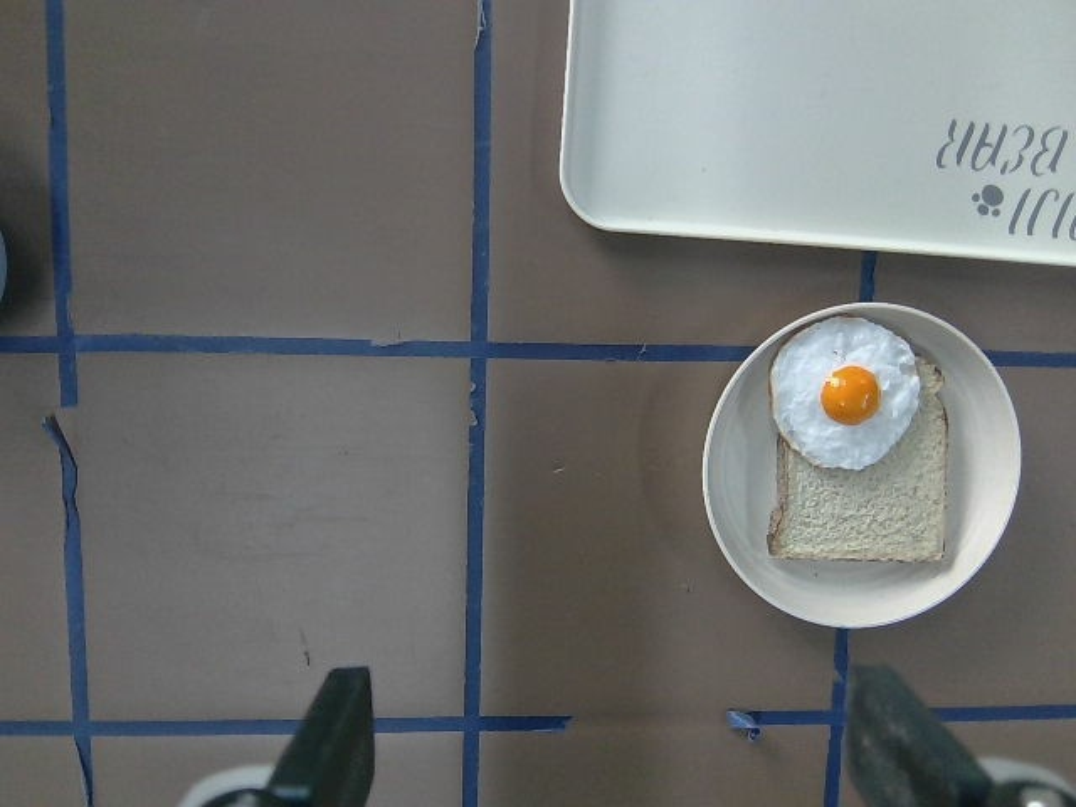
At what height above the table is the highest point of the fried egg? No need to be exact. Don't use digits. four centimetres
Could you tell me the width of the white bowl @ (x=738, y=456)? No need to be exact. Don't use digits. twenty centimetres
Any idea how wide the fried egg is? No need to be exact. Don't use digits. nine centimetres
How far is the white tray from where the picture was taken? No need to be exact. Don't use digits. forty-seven centimetres
